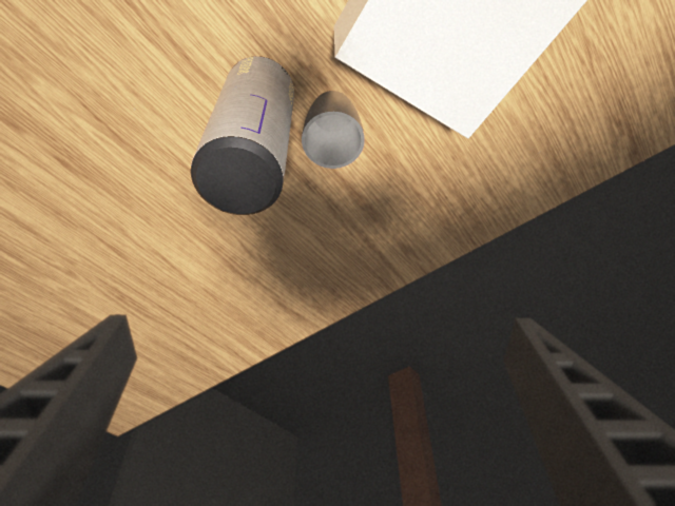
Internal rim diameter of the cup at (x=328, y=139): 4.1 cm
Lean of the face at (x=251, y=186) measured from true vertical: 90 degrees
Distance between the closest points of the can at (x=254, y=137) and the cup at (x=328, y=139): 1.0 cm
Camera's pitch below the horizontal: 49 degrees
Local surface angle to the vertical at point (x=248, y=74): 0 degrees
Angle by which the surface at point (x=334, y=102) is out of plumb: 5 degrees
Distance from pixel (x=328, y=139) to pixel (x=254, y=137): 13.0 cm
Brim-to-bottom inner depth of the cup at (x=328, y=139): 4.5 cm
